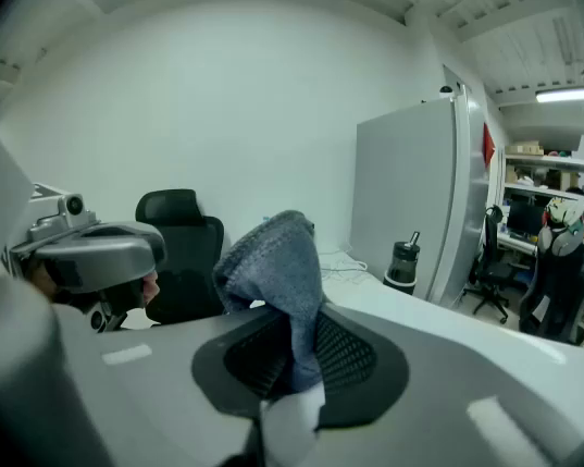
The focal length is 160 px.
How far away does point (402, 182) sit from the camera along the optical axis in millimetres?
542

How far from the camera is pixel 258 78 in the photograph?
0.658 metres

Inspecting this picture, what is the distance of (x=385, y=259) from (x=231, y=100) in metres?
1.097

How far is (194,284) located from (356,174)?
1031 millimetres

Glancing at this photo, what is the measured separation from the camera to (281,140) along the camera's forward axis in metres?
0.783

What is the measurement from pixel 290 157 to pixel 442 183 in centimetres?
69.7

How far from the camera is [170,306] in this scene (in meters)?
0.771

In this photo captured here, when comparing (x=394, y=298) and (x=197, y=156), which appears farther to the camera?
(x=197, y=156)

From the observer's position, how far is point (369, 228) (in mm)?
756

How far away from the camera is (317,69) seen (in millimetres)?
675

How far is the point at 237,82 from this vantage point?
649 mm

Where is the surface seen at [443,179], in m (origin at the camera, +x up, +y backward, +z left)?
(0.171, -0.388, -0.488)

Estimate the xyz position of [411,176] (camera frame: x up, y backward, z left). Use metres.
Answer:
(0.209, -0.500, -0.447)

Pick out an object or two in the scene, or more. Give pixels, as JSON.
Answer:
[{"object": "cloth", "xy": [277, 267]}]

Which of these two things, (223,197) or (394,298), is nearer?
(394,298)

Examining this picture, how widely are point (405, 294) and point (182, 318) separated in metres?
1.060

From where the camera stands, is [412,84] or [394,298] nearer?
[394,298]

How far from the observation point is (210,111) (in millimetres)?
679
